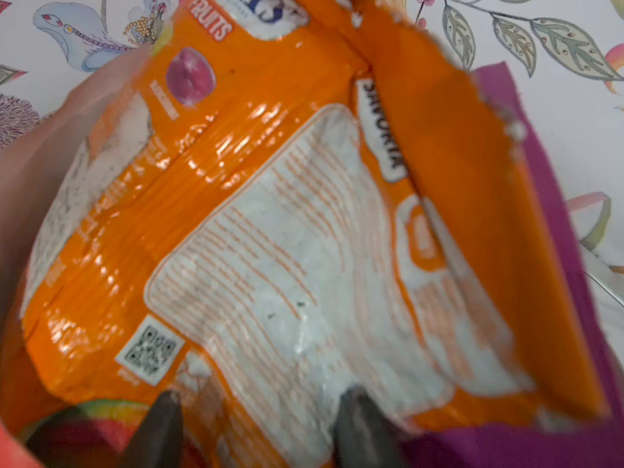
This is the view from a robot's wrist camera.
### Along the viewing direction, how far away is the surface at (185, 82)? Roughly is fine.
Approx. 9cm

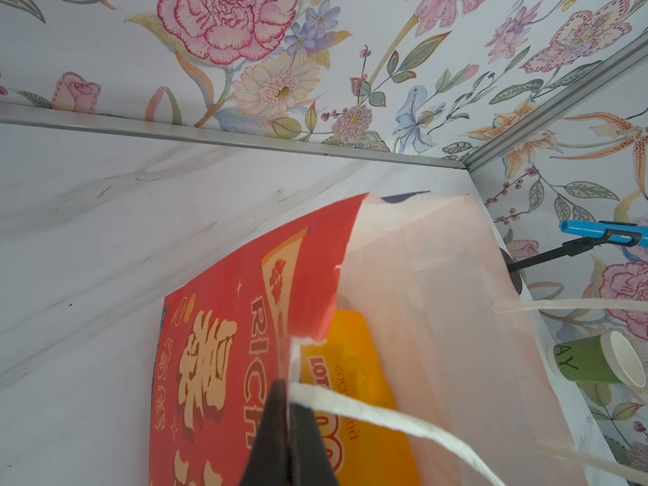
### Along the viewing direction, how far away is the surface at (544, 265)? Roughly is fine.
Approx. 80cm

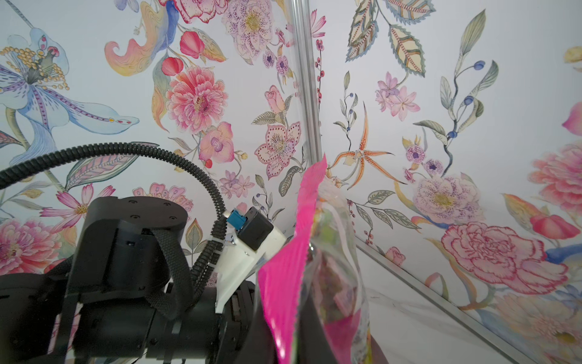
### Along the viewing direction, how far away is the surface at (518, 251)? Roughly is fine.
Approx. 35cm

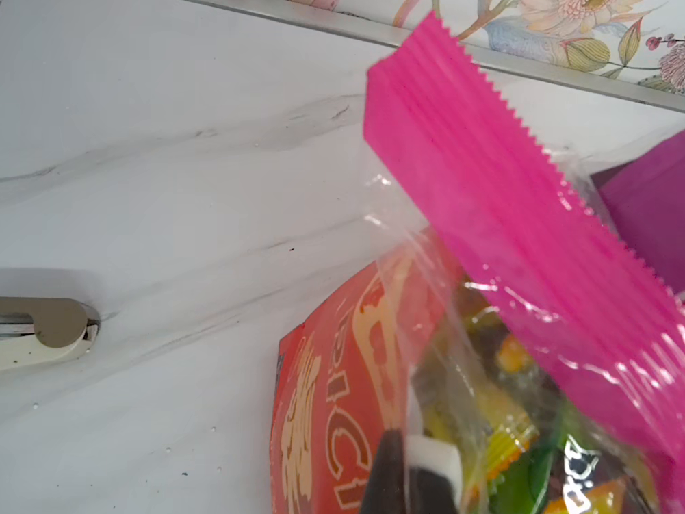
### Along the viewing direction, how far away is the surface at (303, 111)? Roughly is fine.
Approx. 40cm

